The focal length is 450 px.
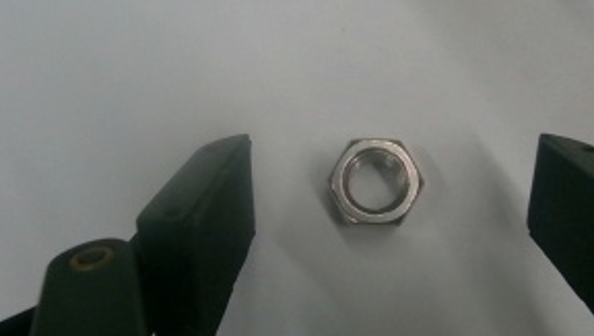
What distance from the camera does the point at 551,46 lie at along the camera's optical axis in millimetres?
118

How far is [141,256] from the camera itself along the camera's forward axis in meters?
0.07

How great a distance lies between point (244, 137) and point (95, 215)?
4.7 centimetres

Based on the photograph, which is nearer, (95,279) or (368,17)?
(95,279)

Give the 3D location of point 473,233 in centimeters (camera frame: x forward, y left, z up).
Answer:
(11.2, -4.6, -1.7)

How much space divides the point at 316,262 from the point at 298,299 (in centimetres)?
1.0

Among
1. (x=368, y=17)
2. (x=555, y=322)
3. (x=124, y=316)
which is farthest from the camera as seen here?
(x=368, y=17)

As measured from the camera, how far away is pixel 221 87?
12.9 centimetres

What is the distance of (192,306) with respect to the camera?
70mm

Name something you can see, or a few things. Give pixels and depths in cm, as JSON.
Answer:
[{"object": "metal nut", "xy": [376, 180], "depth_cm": 11.7}]

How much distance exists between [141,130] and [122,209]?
0.86 inches

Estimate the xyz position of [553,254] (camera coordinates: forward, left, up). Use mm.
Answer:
(82, -49, -17)

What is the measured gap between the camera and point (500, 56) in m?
0.12

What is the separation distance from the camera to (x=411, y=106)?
0.12m

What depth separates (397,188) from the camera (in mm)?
116

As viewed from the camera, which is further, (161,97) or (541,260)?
(161,97)

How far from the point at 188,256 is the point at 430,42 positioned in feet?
0.30

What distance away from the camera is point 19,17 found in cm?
14.1
